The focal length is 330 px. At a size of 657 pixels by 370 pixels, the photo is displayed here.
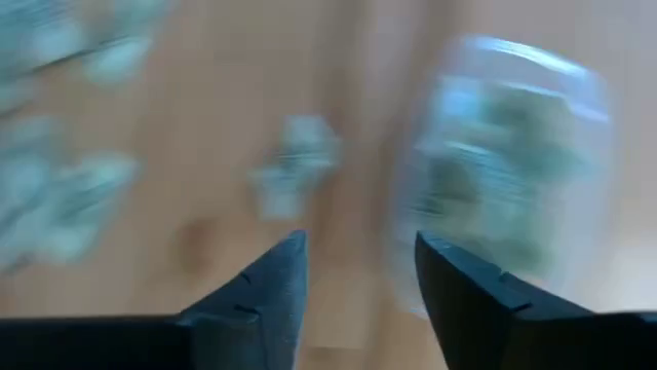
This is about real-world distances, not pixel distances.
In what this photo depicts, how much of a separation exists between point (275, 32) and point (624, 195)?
253 mm

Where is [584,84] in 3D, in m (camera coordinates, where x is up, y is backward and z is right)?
(0.067, -0.219, 0.167)

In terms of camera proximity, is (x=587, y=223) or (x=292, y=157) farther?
(x=587, y=223)

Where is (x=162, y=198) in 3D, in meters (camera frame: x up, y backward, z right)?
(-0.007, -0.188, -0.096)

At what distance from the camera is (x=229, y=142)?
19.2 centimetres

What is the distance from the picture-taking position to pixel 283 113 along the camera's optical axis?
19.5 centimetres

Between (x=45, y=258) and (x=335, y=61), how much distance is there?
19.6 cm

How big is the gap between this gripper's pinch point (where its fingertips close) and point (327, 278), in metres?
0.100

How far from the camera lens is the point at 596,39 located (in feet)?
0.721

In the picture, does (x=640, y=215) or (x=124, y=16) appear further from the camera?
(x=640, y=215)

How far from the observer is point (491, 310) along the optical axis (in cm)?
6.4

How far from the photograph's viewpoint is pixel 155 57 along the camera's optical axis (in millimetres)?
185

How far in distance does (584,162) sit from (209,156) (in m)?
0.240

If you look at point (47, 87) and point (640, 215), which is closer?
point (47, 87)

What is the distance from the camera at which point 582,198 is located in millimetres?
221

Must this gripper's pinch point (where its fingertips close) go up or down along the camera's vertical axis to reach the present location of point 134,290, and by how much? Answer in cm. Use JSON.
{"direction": "down", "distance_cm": 4.0}

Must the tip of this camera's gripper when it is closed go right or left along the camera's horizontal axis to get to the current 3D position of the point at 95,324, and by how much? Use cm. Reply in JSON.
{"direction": "left", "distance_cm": 3.6}

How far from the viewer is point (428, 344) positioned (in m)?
0.210

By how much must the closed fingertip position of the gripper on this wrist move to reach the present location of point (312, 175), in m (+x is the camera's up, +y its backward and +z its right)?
(0.025, -0.089, -0.023)

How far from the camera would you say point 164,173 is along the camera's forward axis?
188 millimetres

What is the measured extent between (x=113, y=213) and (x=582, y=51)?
30.8 centimetres

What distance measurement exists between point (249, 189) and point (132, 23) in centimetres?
11.2

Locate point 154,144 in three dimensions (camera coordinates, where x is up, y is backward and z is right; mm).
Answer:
(23, -186, -100)

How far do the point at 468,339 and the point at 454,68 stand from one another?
178mm

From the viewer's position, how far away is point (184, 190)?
18.9cm
